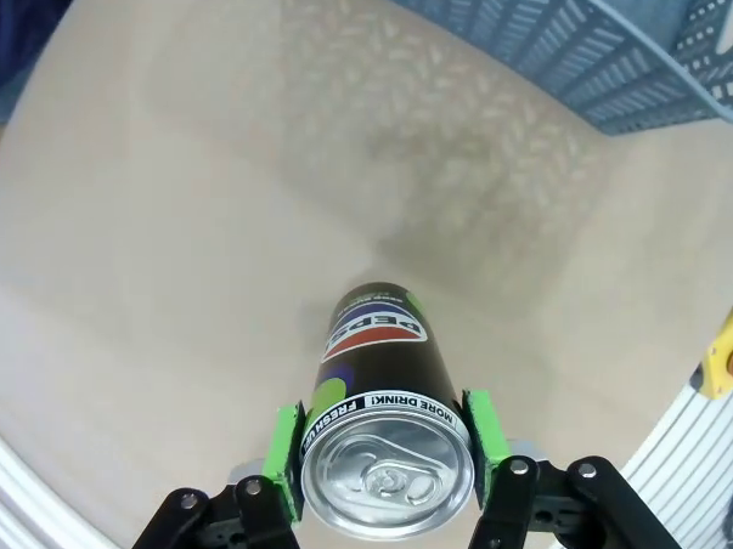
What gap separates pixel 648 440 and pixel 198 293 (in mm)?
489

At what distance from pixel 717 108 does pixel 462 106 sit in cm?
16.0

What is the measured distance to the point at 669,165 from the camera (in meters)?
0.254

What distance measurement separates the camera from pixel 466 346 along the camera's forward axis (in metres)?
0.280

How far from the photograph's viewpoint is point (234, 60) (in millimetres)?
273

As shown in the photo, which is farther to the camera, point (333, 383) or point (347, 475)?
point (333, 383)

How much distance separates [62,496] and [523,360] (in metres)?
0.446

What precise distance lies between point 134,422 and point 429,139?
1.010 ft

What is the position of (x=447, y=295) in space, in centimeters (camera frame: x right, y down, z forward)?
(5.2, 1.3, 27.8)

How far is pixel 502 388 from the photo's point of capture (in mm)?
281

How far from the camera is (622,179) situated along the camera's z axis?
0.259 meters

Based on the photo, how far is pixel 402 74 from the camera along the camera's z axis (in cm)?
26.5

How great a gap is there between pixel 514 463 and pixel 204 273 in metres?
0.246

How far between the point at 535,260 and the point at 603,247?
50 millimetres

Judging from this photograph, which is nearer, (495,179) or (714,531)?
(495,179)

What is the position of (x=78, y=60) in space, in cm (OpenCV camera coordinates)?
(-24.1, -18.3, 28.3)

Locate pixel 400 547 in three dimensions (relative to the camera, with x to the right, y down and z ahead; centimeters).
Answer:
(2.6, 21.5, 30.0)

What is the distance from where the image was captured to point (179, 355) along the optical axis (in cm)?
29.7

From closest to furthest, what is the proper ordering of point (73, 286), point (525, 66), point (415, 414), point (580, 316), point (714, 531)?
point (415, 414) → point (525, 66) → point (580, 316) → point (73, 286) → point (714, 531)

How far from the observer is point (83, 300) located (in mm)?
301

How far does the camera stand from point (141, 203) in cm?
28.9

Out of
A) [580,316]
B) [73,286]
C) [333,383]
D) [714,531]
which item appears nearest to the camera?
[333,383]
